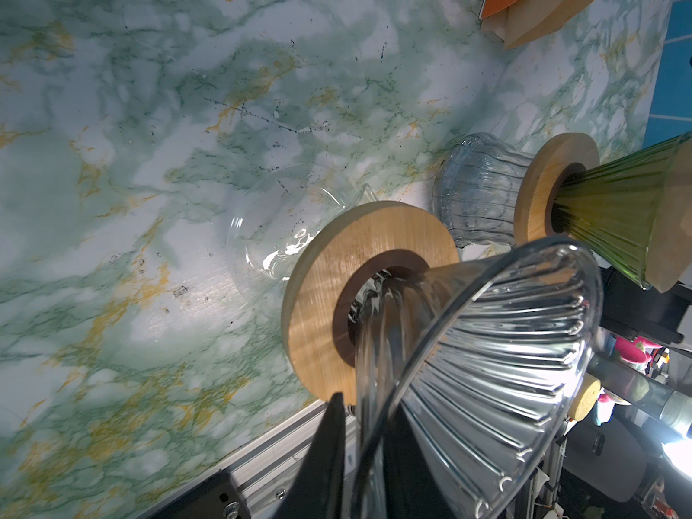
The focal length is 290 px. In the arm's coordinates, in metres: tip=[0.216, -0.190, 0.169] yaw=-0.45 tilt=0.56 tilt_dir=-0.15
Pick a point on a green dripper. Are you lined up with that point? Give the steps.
Green dripper: pixel (613, 202)
Where the gripper would land: (313, 340)
Offset right in the picture ~ 0.194 m
Offset up in the picture ~ 0.043 m
Picture right, in the arm's axes = (cos(yaw), sin(yaw)) = (cos(-0.45), sin(-0.45)) = (0.900, -0.435)
Picture up, in the arm's axes = (-sin(yaw), cos(yaw)) = (0.435, 0.900)
Move = offset right * picture right + offset up * picture up = 0.194 * (0.900, -0.435) + 0.043 * (0.435, 0.900) = (0.193, -0.046) m
New position = tip + move = (0.216, -0.190) + (0.193, -0.046) = (0.409, -0.236) m
Length of the move = sqrt(0.193**2 + (-0.046)**2) = 0.198 m
Lined up (within 0.02 m)? 0.198 >= 0.02, so no
